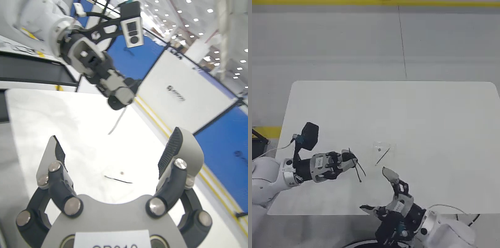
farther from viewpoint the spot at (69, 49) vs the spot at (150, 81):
The spot at (150, 81)
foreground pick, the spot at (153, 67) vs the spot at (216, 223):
The spot at (216, 223)
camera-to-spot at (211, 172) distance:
1.25 m
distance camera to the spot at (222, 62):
2.75 m
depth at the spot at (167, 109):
1.34 m
